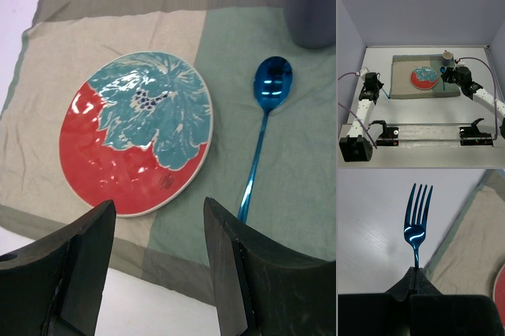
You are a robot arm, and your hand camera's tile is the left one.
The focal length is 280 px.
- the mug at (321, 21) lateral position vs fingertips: right: 14.6 cm
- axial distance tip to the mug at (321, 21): 18.3 cm
